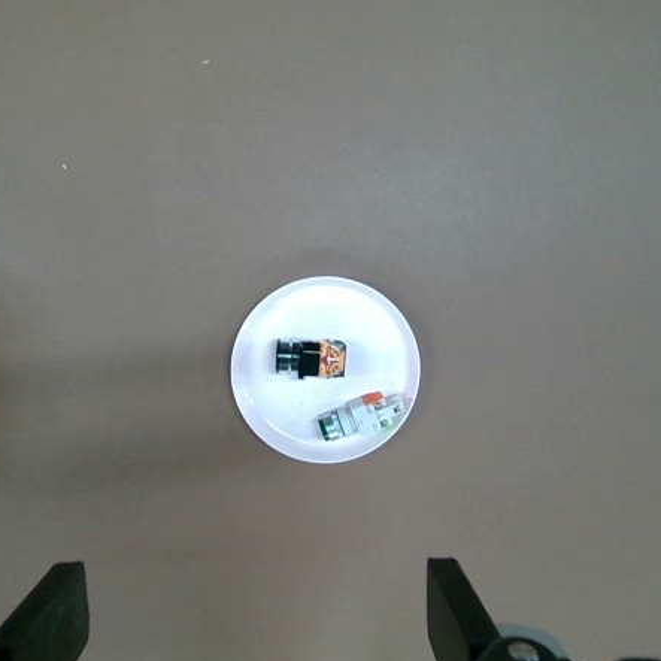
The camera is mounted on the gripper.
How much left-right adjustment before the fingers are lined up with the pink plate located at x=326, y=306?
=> Right by 4.6 centimeters
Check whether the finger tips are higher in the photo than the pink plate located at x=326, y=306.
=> No
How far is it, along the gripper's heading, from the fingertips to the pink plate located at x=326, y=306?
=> About 41.5 centimeters
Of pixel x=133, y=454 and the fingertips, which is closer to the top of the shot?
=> Pixel x=133, y=454
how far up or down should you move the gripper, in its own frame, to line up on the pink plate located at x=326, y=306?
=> Up by 6.5 centimeters
